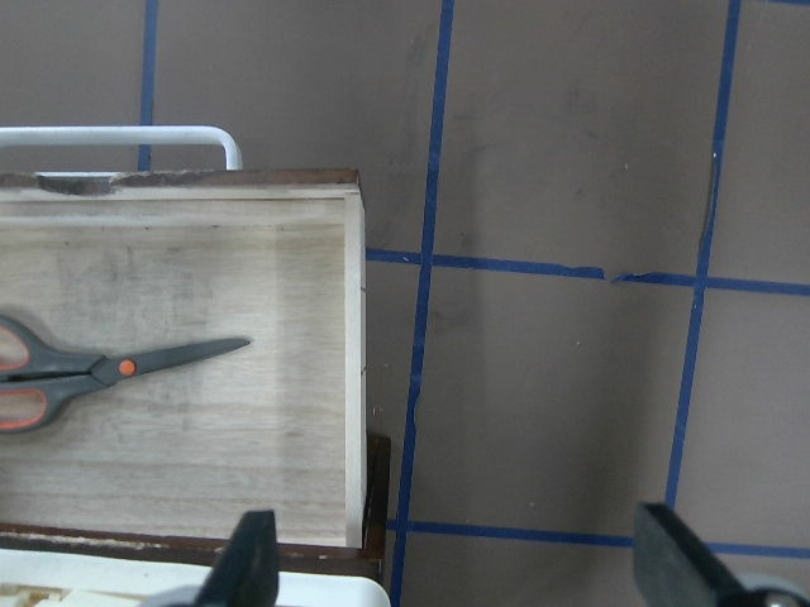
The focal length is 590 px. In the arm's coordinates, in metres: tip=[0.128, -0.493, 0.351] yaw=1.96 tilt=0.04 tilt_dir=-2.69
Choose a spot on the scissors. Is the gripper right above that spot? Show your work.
Scissors: pixel (41, 385)
Where the gripper would land: (424, 350)
Error right in the picture: about -0.247 m
Error up in the picture: about 0.001 m
Picture right, in the arm's axes = (cos(yaw), sin(yaw)) = (cos(1.96), sin(1.96)) = (-0.379, 0.925)
Picture up, in the arm's axes = (-sin(yaw), cos(yaw)) = (-0.925, -0.379)
Move = error right * picture right + error up * picture up = -0.247 * (-0.379, 0.925) + 0.001 * (-0.925, -0.379) = (0.093, -0.229) m
Target = tip + move = (0.128, -0.493) + (0.093, -0.229) = (0.221, -0.722) m
Distance to move = sqrt(0.093^2 + (-0.229)^2) = 0.247 m
Lined up (within 0.02 m)? 0.247 >= 0.02, so no
